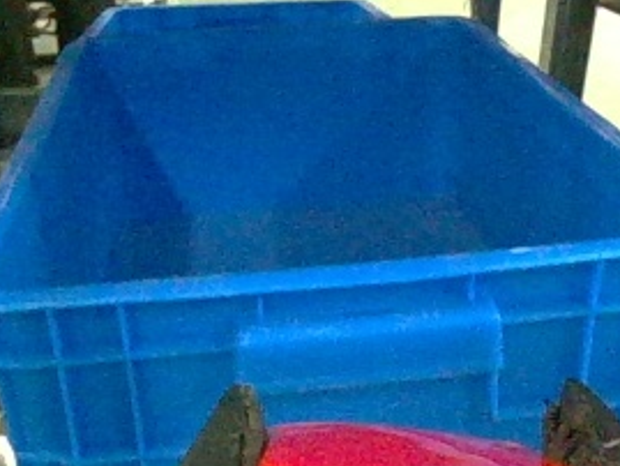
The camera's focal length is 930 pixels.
1. Relative to the camera, is the point at (441, 397) nearer than the point at (469, 139)? Yes or no?
Yes
2. Please give distance of the point at (8, 294) from the point at (441, 397). In millimetres, please.
180
3. From the camera, how far is the point at (192, 224) in millimetres?
770
4. The point at (8, 294) closer than 300 millimeters to the lens? Yes or no?
No
5. Determine whether the point at (600, 361) is positioned at a distance of less than 600 millimeters from the camera. Yes or no?
Yes
6. What's the camera's distance to the point at (554, 287) in millimetres?
378
7. Compute the norm of the vector from the point at (554, 287) to the point at (192, 224). In millimetres, please.
440
